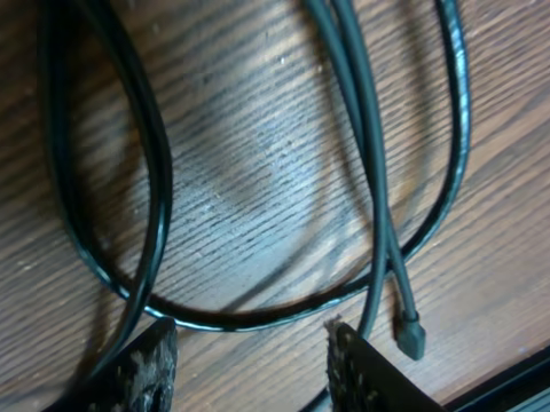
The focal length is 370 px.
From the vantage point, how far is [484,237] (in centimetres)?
15.8

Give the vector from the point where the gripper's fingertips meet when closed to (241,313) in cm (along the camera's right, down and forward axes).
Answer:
(-0.7, 0.5, 3.9)

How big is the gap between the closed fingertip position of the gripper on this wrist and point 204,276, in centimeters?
3.2

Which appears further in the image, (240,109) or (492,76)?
(492,76)

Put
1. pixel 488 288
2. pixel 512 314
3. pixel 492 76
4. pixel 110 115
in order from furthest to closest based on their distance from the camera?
1. pixel 512 314
2. pixel 488 288
3. pixel 492 76
4. pixel 110 115

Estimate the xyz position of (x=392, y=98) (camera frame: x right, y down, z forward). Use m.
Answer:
(0.033, -0.030, 0.105)

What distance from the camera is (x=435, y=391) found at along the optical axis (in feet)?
0.769

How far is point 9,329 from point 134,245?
4.6 centimetres

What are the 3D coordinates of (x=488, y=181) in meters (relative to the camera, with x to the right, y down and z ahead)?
(0.078, -0.009, 0.139)

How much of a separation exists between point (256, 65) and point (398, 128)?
49 millimetres

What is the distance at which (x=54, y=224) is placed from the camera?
0.093m

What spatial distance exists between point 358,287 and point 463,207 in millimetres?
50

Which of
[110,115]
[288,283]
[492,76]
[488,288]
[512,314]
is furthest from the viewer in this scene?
[512,314]

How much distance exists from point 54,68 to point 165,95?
2.3cm

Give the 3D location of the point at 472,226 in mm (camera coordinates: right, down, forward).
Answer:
(78, 8, 151)

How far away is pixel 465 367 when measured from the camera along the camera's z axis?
0.750 feet

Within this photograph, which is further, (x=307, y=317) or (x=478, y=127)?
(x=307, y=317)

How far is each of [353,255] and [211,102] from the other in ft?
0.256

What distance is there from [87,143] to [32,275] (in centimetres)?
4.3

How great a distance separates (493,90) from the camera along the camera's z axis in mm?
116

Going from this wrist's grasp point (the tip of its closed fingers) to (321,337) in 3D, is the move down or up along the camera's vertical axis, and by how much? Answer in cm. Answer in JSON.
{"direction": "down", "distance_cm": 2.2}

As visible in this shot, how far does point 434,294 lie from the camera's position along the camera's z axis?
0.560ft

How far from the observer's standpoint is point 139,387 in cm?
6.5

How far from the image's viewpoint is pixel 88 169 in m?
0.088

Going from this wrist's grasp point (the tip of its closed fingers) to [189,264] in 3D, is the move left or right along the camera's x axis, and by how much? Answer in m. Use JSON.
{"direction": "left", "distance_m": 0.021}

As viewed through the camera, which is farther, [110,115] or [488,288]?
[488,288]

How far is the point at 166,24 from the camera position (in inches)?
3.02
